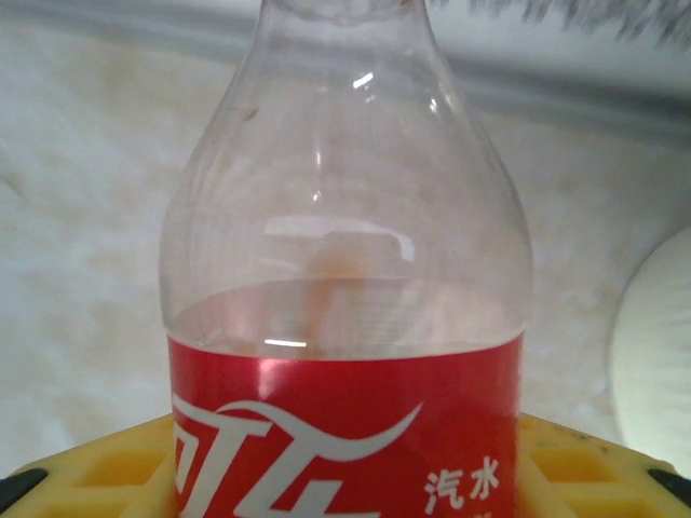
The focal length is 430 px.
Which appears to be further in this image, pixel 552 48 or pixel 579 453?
pixel 552 48

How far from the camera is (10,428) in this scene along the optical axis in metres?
0.233

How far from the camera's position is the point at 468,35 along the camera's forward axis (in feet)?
0.925

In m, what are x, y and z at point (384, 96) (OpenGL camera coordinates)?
(0.028, 0.118, -0.300)

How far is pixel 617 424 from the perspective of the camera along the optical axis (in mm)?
248

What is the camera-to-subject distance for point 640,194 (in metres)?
0.279

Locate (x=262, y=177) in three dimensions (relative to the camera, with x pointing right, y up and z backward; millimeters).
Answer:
(-55, 57, -280)

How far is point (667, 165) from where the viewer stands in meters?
0.284

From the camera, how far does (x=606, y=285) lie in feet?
0.869

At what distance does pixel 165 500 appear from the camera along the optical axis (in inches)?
2.29

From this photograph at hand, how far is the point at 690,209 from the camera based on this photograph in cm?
27.8

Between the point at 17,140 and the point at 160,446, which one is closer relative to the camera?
the point at 160,446

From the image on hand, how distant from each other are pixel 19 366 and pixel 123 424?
0.227 ft

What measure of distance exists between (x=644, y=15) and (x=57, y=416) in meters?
0.409

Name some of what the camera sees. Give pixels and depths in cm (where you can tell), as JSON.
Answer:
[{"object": "red-labelled bottle", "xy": [346, 270]}, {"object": "bin", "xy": [661, 356], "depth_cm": 21.3}]

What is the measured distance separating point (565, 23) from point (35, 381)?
14.97 inches

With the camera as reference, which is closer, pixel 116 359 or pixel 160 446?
pixel 160 446

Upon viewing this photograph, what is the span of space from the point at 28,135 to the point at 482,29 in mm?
301
